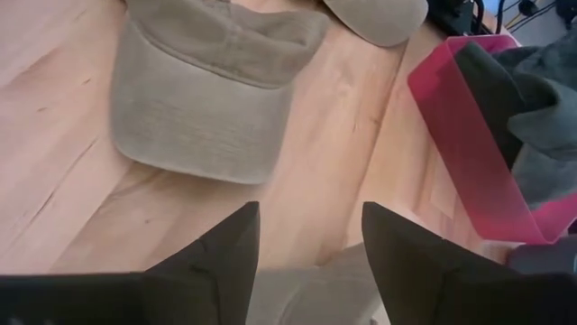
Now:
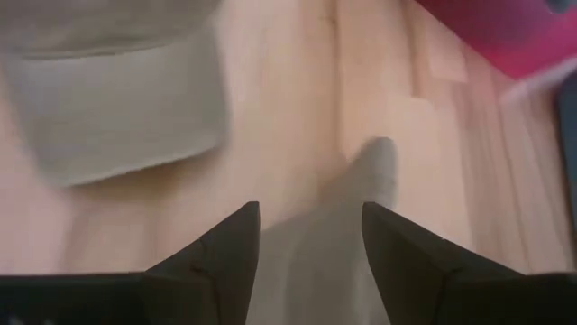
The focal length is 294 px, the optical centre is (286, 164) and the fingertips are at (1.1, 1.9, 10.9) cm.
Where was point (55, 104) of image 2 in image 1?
[164, 93]
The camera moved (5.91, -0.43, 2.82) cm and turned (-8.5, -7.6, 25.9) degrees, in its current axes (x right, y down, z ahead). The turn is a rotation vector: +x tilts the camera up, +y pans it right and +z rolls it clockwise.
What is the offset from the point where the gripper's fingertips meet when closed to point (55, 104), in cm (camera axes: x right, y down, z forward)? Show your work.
Same point in image 1: (164, 93)
Lens distortion: small
With the camera's turn undone = (164, 93) rotated by (8.5, 7.6, -25.9) degrees = (176, 103)
Shift in x = 176 − 55 = 121 px
Pixels from centre = 176 − 286 = -110 px
Depth = (focal length × move right − pixels from centre × move ahead) / shift = (294 × 5.91 − (-110) × 2.82) / 121 = (1737.54 − (-310.2)) / 121 = 2047.74 / 121 = 16.9 cm
Right of the camera ≈ -13.5 cm
Down from the camera ≈ -3.5 cm
Offset = (right, down, depth) − fingertips = (-13.5, -3.5, 16.9) − (1.1, 1.9, 10.9) = (-14.6, -5.4, 6.0) cm
Would the fingertips close on that exact spot? no
